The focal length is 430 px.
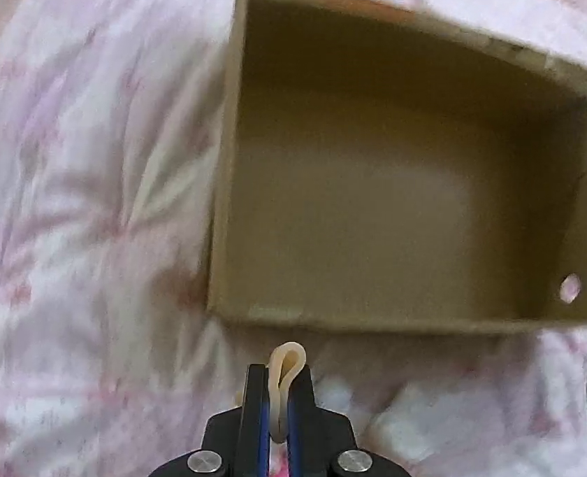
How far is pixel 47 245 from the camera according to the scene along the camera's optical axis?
263 millimetres

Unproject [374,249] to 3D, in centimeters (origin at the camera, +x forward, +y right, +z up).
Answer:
(31.6, 6.0, -0.8)

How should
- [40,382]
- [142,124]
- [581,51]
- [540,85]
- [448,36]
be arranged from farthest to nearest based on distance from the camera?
[581,51] → [142,124] → [540,85] → [448,36] → [40,382]

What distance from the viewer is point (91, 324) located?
0.243m

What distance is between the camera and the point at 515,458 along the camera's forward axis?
26.0 cm

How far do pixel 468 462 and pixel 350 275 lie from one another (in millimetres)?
163

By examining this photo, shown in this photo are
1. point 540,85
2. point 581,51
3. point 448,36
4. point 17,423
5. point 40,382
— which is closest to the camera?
point 17,423

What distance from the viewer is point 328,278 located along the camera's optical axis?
0.302 m

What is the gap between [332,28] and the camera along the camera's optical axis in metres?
0.249

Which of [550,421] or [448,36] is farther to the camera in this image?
[550,421]

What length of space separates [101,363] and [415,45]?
0.286 metres

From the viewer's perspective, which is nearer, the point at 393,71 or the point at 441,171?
the point at 393,71

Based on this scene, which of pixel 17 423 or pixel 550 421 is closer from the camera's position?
pixel 17 423

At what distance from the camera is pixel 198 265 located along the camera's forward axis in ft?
0.918

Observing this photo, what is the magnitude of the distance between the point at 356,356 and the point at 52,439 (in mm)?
203

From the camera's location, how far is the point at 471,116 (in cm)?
34.6

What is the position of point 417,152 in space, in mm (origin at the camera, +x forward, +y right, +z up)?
(342, 103, 71)

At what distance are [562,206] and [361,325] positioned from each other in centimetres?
23.3

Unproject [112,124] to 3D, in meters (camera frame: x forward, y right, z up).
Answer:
(0.315, -0.143, 0.093)

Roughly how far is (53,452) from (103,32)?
361 millimetres

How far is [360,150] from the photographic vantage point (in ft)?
1.083

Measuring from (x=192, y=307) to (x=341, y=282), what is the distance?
0.105 meters

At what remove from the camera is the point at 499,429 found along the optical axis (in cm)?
27.3
